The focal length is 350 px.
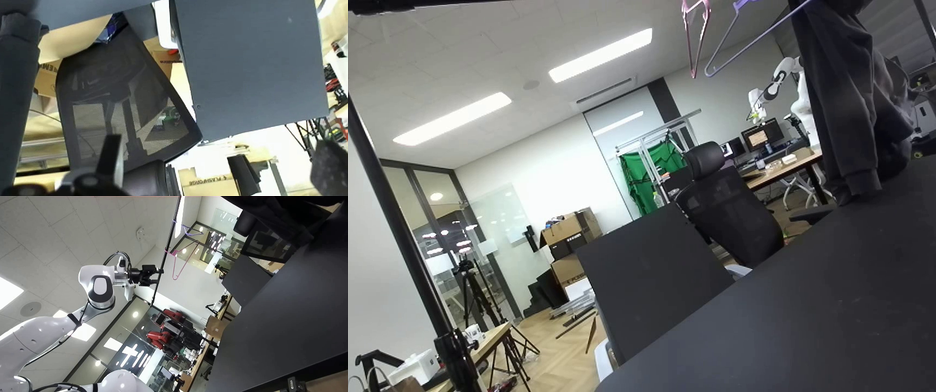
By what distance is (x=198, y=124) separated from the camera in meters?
1.132

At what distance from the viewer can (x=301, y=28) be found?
111.4 centimetres

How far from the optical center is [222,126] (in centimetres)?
113.6

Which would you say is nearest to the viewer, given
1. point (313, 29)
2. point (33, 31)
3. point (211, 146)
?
point (33, 31)

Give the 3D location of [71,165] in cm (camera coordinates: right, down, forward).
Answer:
(-37.6, 24.7, 126.4)

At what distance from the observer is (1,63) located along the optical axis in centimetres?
68.9

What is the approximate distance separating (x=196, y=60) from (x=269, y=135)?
335.7 cm

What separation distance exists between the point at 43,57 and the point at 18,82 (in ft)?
2.120

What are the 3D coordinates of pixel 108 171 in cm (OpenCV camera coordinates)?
(-2.3, 2.6, 12.4)

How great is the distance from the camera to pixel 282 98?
113.9 centimetres

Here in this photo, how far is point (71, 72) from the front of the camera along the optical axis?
4.382ft

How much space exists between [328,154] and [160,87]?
1.050 metres

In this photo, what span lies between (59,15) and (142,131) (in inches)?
20.31

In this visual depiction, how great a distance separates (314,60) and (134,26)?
56.8 centimetres

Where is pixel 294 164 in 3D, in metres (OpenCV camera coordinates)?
(1.651, 0.927, 4.954)

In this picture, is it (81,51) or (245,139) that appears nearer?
(81,51)

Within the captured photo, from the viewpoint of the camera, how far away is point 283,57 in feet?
3.687

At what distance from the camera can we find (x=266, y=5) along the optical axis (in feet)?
3.627

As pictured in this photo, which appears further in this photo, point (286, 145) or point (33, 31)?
point (286, 145)

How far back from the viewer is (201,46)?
1118 mm

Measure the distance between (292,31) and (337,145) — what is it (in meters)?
1.034

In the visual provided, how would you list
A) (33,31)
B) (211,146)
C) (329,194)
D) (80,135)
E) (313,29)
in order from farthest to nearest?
(211,146) → (80,135) → (313,29) → (33,31) → (329,194)

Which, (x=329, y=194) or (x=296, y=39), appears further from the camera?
(x=296, y=39)
